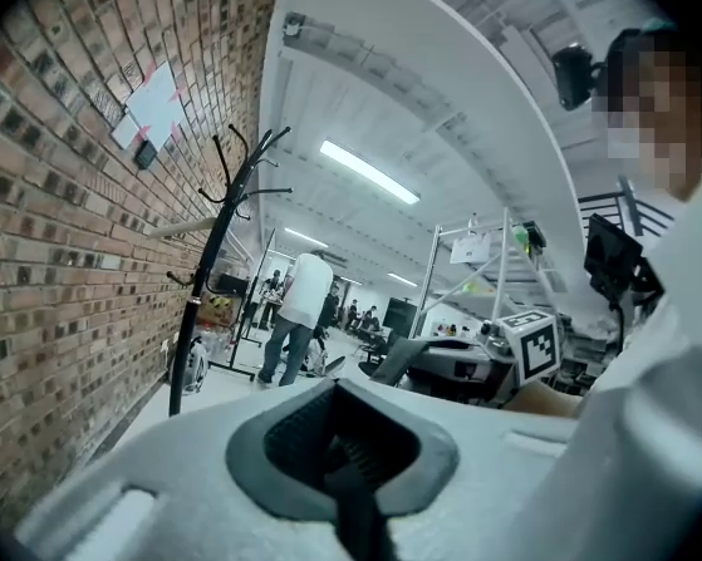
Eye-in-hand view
what is distance of pixel <441, 220> to the camera
1: 434.9 cm 2: 291.7 cm
-> 2
what is distance of pixel <492, 213> to the camera
1: 499.1 cm 2: 335.3 cm 3: 225.3 cm
-> 3
what is distance of pixel <485, 367> to the camera
1: 4.8 cm 2: 9.6 cm 3: 19.4 cm
-> 3
